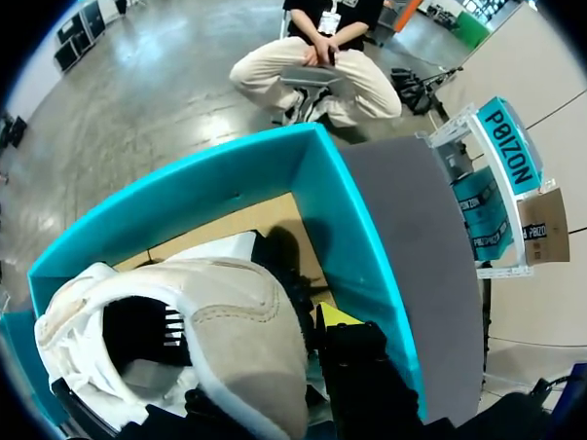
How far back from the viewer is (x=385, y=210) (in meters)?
0.29

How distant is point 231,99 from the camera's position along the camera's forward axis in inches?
47.83

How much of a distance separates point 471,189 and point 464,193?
0.05 meters

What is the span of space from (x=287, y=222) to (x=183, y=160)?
0.16 metres

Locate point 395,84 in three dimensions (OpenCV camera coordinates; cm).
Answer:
(91.4, -126.4, 140.5)

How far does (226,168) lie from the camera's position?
0.474 feet

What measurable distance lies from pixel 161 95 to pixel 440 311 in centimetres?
197.3

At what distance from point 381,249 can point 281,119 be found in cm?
122.6

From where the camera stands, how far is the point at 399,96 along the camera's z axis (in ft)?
4.75

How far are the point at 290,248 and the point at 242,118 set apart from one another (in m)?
1.21

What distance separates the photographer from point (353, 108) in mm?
913

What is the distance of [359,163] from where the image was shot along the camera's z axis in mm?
305

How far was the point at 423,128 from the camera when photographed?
143.0 centimetres

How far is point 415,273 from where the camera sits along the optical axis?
280 millimetres

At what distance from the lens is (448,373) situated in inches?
9.48

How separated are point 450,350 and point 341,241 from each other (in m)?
0.37

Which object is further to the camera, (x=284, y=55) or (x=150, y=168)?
(x=150, y=168)

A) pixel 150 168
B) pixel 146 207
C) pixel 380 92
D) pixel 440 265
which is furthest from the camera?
pixel 150 168

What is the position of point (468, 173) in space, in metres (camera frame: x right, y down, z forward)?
(1.091, -0.308, 0.913)

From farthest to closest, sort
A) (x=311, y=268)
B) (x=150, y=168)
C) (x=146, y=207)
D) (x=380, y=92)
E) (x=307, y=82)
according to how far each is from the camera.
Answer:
(x=307, y=82)
(x=150, y=168)
(x=380, y=92)
(x=311, y=268)
(x=146, y=207)

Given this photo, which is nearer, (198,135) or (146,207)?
(146,207)

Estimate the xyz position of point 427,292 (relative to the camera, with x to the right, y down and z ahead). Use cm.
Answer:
(22.5, 12.1, 27.6)

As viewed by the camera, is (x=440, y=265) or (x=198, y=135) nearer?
(x=440, y=265)
